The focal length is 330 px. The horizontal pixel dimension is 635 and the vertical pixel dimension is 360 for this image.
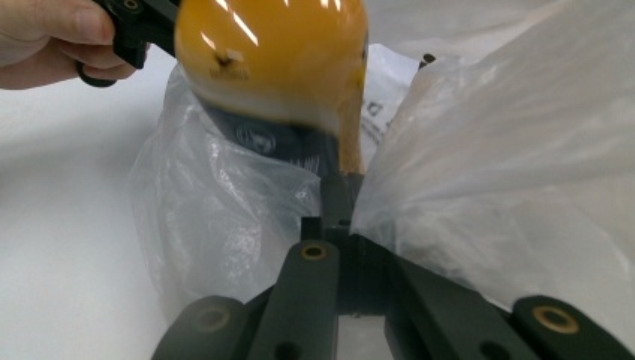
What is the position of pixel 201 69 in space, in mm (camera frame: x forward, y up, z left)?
(73, 25, 26)

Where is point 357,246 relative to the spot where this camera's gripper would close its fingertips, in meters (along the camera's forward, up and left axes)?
(-0.030, -0.008, -0.001)

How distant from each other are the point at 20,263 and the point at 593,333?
0.280m

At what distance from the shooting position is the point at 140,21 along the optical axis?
150mm

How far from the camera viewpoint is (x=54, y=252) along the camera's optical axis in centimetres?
20.7

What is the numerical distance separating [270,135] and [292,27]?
2.8 cm

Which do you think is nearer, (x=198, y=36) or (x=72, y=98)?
(x=198, y=36)

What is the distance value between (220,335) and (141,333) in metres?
0.146

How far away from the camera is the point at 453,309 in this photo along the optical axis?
0.054 metres

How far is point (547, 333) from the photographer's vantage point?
0.051 meters

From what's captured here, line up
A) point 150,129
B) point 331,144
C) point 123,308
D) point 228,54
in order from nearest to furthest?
point 228,54, point 331,144, point 123,308, point 150,129

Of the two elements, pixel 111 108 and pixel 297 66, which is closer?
pixel 297 66

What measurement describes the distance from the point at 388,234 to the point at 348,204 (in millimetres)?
16

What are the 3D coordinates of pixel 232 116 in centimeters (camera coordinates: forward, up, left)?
(7.9, 1.6, 2.0)

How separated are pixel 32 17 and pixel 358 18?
166 millimetres

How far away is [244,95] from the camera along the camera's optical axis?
73 mm

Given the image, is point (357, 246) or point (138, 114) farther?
point (138, 114)

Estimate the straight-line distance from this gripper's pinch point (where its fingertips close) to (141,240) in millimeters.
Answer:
150

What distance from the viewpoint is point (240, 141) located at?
88 millimetres

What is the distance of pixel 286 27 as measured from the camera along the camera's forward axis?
66mm

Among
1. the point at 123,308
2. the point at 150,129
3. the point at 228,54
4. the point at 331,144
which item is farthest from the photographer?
the point at 150,129

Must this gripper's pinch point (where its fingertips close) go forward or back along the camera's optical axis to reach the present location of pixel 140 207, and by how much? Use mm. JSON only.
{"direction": "forward", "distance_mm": 102}

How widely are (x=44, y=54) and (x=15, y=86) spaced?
32 mm

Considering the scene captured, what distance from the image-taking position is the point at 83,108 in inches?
12.20

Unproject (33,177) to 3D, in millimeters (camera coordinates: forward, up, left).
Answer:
(257, 2, 225)

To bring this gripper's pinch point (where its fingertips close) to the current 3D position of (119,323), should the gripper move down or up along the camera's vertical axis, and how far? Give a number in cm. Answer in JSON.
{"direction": "down", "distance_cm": 6.7}

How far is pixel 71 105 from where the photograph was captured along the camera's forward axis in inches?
12.48
